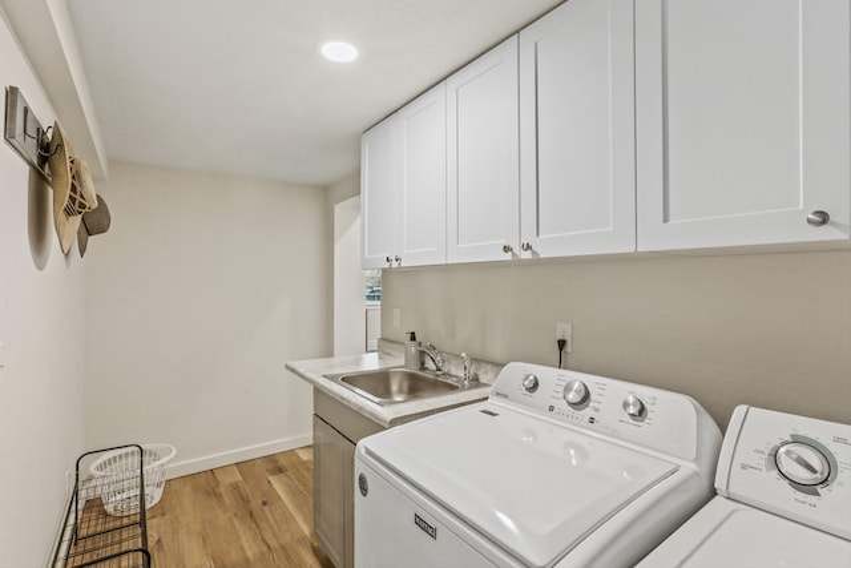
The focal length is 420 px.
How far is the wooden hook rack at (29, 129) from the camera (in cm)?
129.3
